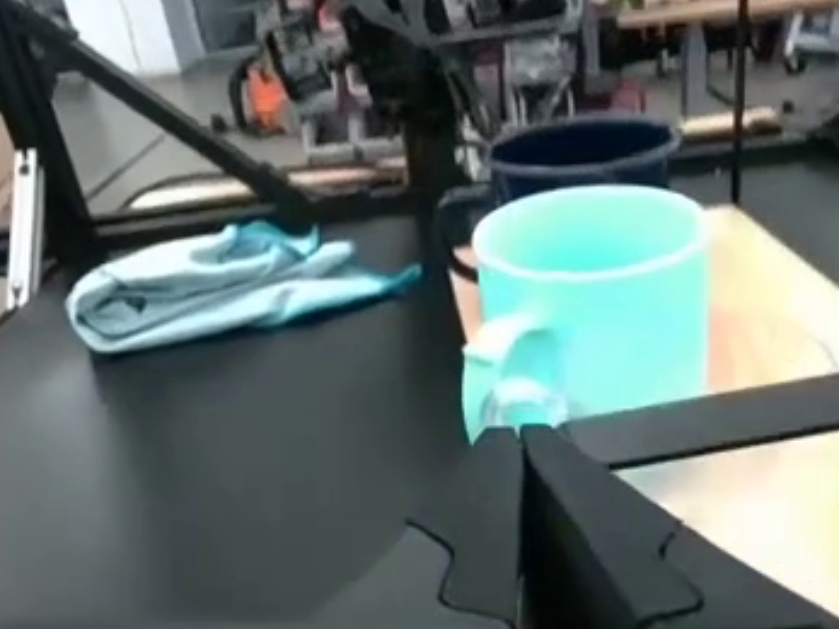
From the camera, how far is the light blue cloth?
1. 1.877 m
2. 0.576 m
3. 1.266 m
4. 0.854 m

2.

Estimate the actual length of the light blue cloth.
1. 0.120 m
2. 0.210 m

2.

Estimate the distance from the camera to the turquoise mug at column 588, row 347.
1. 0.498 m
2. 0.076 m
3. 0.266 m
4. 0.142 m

3.

